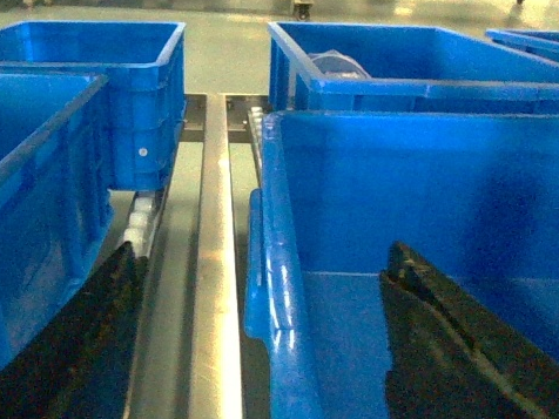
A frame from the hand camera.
[INFO] the box located at (399,193) from gripper fingertips: 342 mm.
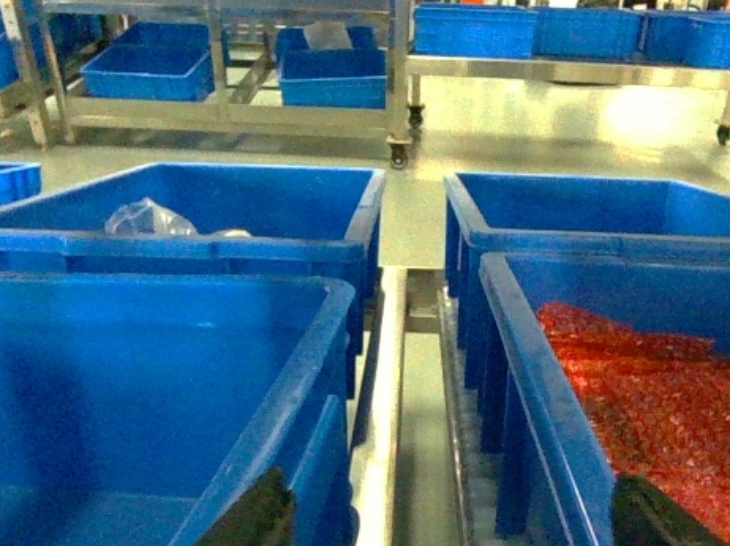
[INFO] the box located at (84,381) from gripper fingertips: 371 mm.
